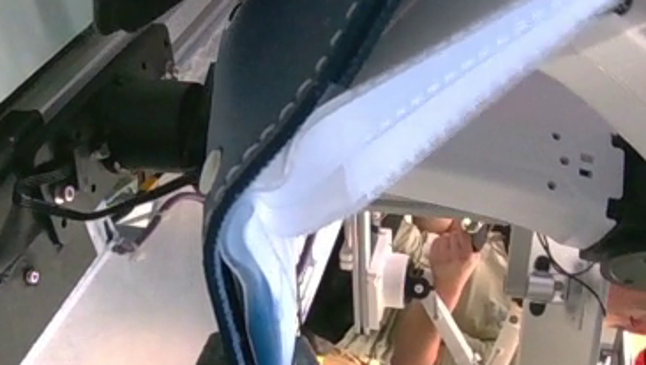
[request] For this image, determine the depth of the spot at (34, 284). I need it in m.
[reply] Around 0.450 m.
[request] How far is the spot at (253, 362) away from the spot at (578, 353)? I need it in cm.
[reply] Looks like 102.6 cm.
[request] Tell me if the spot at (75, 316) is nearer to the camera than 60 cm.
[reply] yes
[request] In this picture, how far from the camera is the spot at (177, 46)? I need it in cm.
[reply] Estimated at 63.3 cm.
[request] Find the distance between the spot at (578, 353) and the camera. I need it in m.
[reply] 1.041 m.
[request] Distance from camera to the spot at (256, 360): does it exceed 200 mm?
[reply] no
